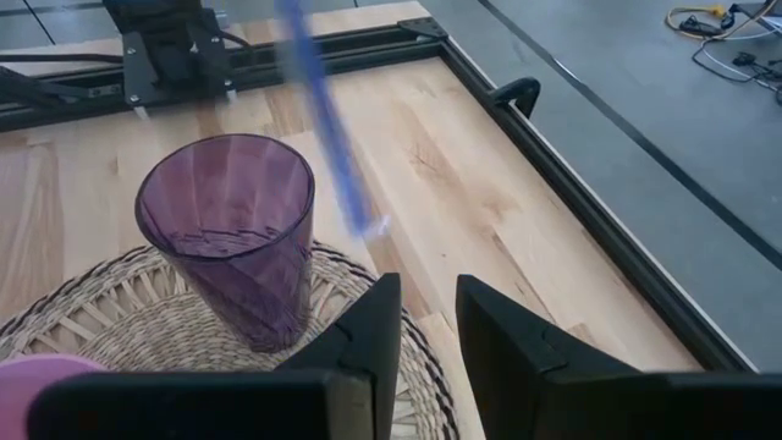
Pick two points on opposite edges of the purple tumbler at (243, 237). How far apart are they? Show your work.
True size: about 8.5 cm
Edge pixels: (192, 285), (312, 174)
Apparent size = sqrt((312 - 192)^2 + (285 - 174)^2) = 163 px
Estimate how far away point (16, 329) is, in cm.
30.7
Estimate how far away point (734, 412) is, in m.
0.036
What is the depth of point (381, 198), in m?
0.417
